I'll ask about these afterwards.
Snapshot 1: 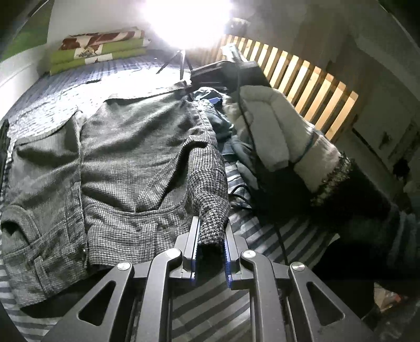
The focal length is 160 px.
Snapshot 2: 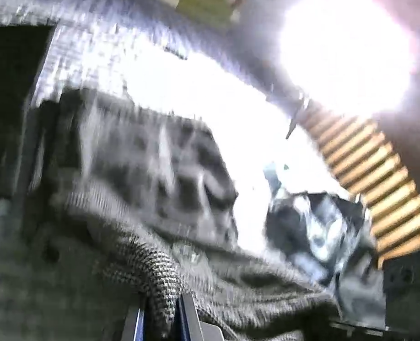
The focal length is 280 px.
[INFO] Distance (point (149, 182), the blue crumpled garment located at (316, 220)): 39 centimeters
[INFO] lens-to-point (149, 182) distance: 35 centimeters
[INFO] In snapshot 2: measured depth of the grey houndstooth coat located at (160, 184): 36 centimeters
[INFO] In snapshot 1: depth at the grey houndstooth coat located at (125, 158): 26 centimeters
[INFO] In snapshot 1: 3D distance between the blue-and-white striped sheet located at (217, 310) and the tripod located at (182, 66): 86 centimeters
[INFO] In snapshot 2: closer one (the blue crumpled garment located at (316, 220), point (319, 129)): the blue crumpled garment located at (316, 220)
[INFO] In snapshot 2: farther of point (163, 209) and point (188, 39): point (188, 39)
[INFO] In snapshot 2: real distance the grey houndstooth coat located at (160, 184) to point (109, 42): 46 centimeters
